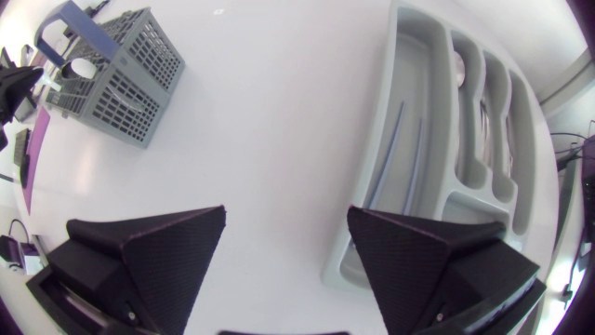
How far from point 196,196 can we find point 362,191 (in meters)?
0.17

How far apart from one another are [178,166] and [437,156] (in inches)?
11.19

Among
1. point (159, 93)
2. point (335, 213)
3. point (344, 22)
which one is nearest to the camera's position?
point (335, 213)

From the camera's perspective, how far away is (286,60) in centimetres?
25.2

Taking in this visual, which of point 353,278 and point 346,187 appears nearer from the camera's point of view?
point 353,278

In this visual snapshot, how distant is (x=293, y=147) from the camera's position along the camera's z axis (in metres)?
0.22

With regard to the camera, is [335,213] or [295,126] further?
[295,126]

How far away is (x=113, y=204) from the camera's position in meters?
0.22

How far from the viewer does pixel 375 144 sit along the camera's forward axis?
6.64 inches

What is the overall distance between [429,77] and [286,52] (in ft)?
0.65

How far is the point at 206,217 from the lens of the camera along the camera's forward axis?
8.1 cm

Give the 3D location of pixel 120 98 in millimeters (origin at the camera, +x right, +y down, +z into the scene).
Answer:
(-177, -62, 164)

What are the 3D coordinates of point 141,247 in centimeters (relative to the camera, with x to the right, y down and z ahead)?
(-3.8, 2.4, 4.1)

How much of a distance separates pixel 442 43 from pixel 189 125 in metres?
0.35

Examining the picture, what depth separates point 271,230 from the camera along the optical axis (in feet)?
0.66

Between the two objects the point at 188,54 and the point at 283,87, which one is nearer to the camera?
the point at 283,87

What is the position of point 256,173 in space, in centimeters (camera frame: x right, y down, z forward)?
(-3.4, 1.7, 21.7)

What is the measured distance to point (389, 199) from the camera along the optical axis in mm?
198

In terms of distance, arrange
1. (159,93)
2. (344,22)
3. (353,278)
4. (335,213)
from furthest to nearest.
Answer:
1. (344,22)
2. (159,93)
3. (335,213)
4. (353,278)

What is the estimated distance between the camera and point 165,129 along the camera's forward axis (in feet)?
0.79

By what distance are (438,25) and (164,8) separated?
538 mm

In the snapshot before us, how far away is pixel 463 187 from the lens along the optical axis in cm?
15.1

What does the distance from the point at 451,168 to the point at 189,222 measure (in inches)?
8.19
